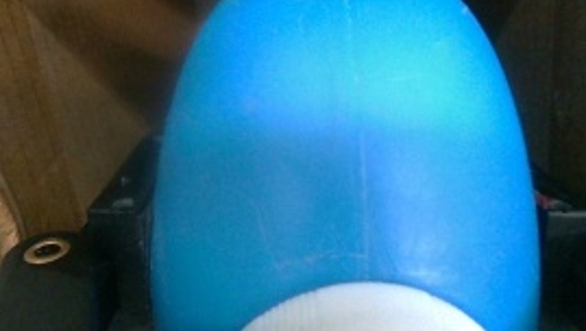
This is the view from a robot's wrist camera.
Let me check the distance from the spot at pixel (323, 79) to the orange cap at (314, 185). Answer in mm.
I can't spot any orange cap.
Compute the norm of the vector from the spot at pixel (103, 3) to the spot at pixel (123, 127). Answer in mm.
about 33 mm
Point to a blue bottle.
(345, 162)
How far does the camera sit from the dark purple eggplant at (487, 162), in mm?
This photo doesn't show any dark purple eggplant.
Tell me the distance from the viewpoint to the spot at pixel (3, 192). Answer in mm.
about 72 mm
